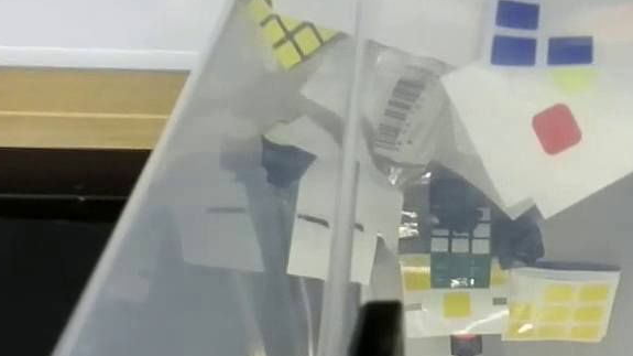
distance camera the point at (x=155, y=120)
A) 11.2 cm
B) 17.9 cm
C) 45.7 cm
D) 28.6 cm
C)
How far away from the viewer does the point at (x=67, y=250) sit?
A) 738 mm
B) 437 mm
B)
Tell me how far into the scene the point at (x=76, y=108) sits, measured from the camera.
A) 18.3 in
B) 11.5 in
A)
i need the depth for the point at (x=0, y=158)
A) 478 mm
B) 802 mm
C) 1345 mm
A)
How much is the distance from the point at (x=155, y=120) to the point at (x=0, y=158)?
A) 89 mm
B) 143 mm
A)
